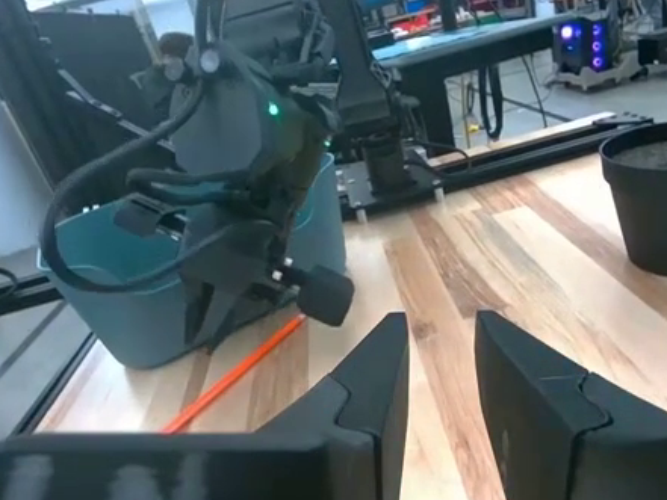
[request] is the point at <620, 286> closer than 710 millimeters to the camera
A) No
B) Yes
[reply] B
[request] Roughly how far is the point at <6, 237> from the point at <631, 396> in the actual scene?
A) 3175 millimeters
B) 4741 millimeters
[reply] B
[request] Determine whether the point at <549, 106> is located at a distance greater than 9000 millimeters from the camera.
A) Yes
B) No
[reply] B
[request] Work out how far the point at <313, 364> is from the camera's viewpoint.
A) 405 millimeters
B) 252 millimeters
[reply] A
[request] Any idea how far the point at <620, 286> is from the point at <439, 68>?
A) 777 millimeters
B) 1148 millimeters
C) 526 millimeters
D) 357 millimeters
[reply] A
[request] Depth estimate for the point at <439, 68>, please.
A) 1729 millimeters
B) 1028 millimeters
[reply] B
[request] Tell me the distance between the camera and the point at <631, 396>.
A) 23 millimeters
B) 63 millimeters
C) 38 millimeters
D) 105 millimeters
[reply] B
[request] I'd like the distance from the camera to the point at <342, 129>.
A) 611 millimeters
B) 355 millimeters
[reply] A
